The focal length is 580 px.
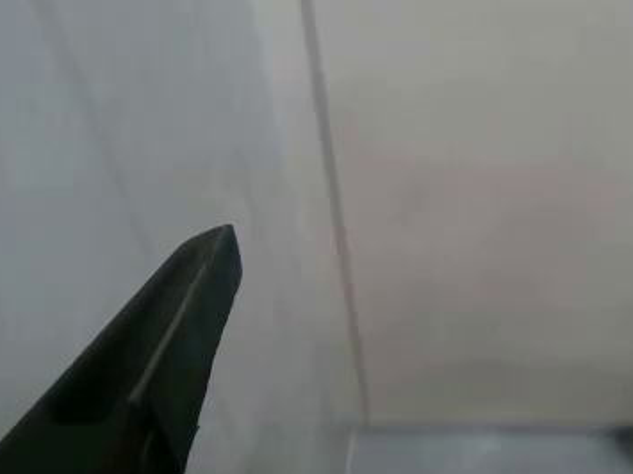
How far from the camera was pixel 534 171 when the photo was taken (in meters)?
0.44

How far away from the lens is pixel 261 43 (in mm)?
421

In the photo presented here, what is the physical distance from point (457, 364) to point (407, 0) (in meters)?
0.39

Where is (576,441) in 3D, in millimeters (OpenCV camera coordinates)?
(331, 261, 683)

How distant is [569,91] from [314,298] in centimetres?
30.2

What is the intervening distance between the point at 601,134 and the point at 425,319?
251mm

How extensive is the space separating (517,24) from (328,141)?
164 mm

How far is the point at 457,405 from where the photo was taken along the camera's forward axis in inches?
26.21

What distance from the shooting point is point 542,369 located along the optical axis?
59.9cm

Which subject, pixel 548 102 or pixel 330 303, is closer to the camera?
pixel 548 102

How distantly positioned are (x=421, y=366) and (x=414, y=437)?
0.15 metres

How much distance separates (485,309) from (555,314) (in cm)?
6.9

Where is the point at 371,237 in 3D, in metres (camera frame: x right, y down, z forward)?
(0.051, 0.001, 0.515)

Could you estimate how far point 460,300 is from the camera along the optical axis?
547 mm

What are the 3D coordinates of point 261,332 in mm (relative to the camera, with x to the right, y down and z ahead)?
(-38, 69, 425)

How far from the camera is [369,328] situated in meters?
0.59

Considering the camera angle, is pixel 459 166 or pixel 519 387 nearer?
pixel 459 166

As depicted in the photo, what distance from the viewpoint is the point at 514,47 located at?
1.270 feet

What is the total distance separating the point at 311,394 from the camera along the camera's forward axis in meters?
0.56

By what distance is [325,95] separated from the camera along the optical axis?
17.20 inches
